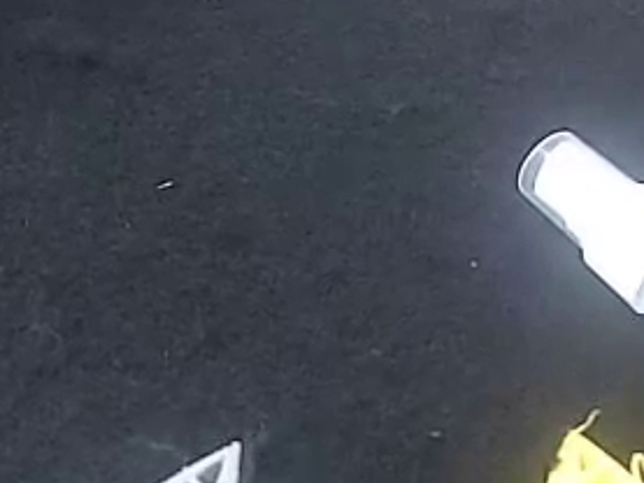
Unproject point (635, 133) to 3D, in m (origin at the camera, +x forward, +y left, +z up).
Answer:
(0.251, -0.075, 0.026)

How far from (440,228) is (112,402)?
0.261ft

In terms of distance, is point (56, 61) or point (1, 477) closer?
point (1, 477)

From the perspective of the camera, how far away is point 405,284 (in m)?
0.221

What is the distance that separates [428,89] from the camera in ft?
0.869

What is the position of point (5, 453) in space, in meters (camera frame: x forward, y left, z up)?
(0.197, 0.059, -0.040)

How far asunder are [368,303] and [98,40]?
116 mm

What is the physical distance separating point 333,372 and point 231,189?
0.182 ft

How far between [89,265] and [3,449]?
45mm

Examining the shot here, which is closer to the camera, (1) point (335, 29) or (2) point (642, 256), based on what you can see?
(2) point (642, 256)

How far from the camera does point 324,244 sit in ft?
0.752

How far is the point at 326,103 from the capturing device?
0.260 m

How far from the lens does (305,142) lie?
0.251 metres

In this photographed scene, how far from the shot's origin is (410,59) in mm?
275

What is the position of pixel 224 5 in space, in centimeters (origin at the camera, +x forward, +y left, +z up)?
(29.5, 2.6, 6.4)

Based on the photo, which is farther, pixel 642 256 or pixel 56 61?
pixel 56 61

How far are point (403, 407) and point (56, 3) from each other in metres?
0.163

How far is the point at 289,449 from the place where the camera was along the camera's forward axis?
196mm

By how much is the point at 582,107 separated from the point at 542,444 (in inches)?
3.84

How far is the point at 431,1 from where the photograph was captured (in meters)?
0.293

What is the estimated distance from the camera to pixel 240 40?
284 mm
